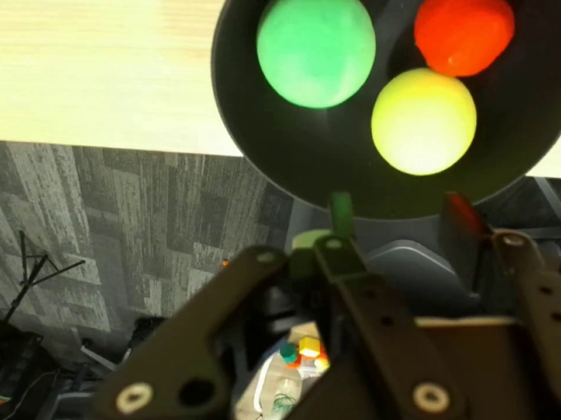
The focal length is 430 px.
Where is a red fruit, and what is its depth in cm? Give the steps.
Location: (463, 37)
Edge pixels: (414, 38), (511, 38)
Span in pixels = 511 - 414 = 97 px
Actual span ≈ 4.7 cm
Distance from the camera = focal length * actual span / span in pixels = 430 * 4.7 / 97 = 20.8 cm
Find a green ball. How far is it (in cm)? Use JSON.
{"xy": [316, 52], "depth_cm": 20.4}
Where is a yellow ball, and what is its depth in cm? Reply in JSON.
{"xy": [423, 121], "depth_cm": 22.4}
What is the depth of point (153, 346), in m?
0.086
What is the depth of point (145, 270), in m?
1.884
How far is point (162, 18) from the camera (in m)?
0.259
